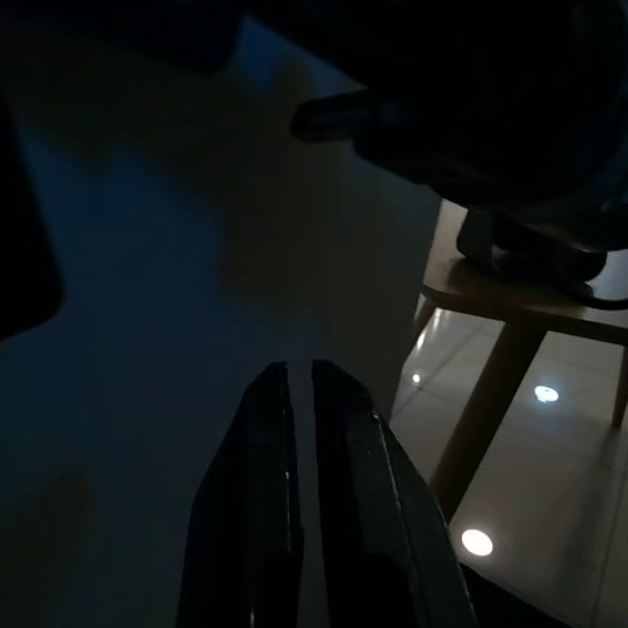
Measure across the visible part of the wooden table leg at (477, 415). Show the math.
Real size ≈ 4.7 cm
Edge pixels: (465, 409), (498, 426)
Size in the image = √((498 − 465)² + (426 − 409)²) = 37 px
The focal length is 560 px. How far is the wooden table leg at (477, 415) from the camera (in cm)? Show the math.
Depth = focal length × real size ÷ size in the image = 560 × 4.7 ÷ 37 = 71.1 cm
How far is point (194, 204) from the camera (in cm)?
16.8
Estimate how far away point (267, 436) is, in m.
0.086
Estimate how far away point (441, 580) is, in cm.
6.5
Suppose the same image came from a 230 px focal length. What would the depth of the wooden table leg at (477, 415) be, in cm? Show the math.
Depth = focal length × real size ÷ size in the image = 230 × 4.7 ÷ 37 = 29.2 cm
